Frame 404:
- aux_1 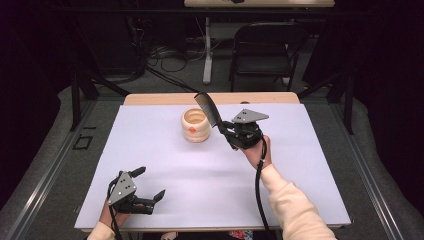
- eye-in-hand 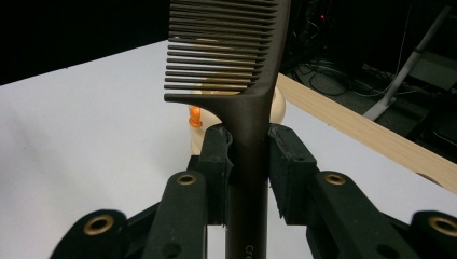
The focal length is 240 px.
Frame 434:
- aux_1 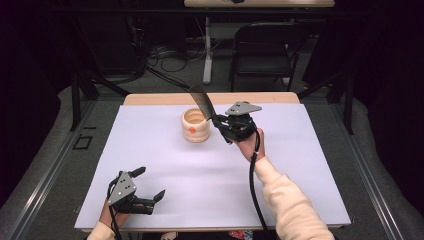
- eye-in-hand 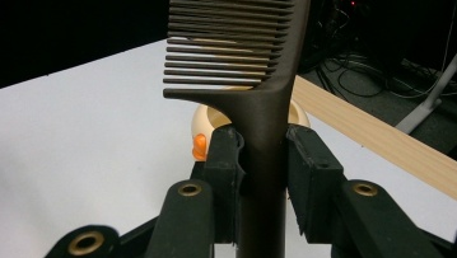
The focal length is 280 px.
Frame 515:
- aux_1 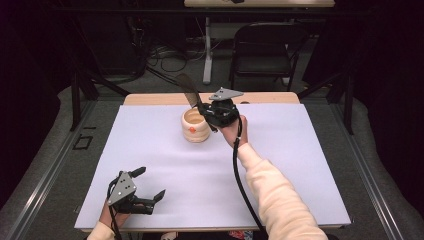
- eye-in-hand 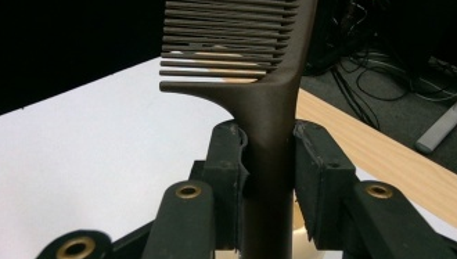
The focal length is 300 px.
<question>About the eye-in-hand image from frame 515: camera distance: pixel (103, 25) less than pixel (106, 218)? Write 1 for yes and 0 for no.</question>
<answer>0</answer>
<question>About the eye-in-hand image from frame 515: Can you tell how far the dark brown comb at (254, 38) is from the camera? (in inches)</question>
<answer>3.2</answer>
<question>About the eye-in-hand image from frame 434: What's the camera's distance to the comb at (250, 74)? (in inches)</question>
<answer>3.2</answer>
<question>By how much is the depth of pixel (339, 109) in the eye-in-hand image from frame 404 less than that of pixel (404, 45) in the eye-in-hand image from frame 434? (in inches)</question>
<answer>36.4</answer>
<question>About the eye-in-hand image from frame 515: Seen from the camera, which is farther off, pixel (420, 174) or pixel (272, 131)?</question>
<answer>pixel (420, 174)</answer>
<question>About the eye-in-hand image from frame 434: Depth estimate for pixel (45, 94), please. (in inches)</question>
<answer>15.7</answer>
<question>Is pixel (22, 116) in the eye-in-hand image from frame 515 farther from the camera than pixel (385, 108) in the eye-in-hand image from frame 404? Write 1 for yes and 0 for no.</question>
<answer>0</answer>
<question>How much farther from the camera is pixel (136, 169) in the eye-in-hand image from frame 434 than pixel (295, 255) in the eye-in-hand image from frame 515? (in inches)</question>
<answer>5.2</answer>
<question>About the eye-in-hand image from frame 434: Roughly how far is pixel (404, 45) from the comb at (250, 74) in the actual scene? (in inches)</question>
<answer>62.7</answer>
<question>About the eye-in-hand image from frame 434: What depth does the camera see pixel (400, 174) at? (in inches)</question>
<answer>12.2</answer>
